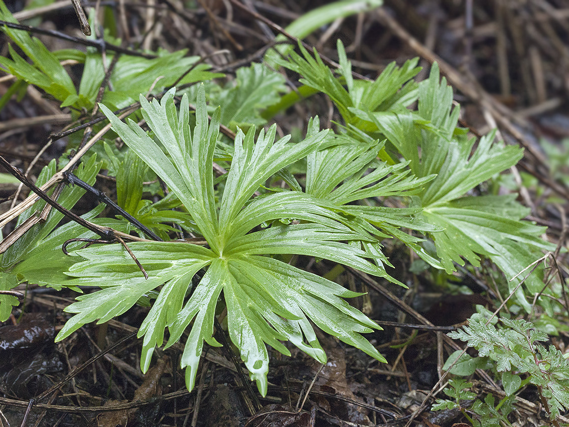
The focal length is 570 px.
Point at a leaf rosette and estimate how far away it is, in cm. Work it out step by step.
Position in the image: (227, 248)
Edge pixels: (101, 107), (382, 359)
Apparent span = √((382 - 101)² + (359 - 107)²) = 377 px
True span ≈ 11.2 cm
Distance = focal length × true span / apparent span = 570 × 11.2 / 377 = 16.9 cm
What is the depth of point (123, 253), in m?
0.166
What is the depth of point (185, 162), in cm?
18.3
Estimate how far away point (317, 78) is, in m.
0.226
